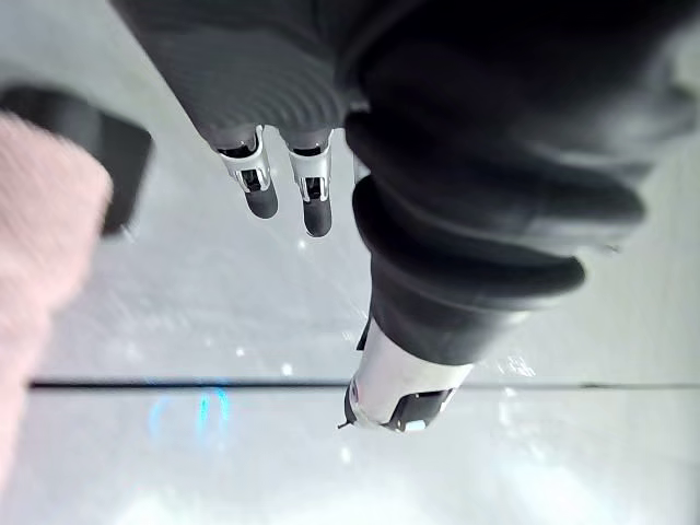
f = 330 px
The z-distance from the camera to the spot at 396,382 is 0.092 m.
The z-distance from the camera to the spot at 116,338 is 0.145 m.
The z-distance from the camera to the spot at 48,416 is 0.131 m.
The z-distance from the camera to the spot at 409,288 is 0.070 m.
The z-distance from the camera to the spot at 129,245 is 0.148 m.
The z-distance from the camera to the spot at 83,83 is 0.141 m.
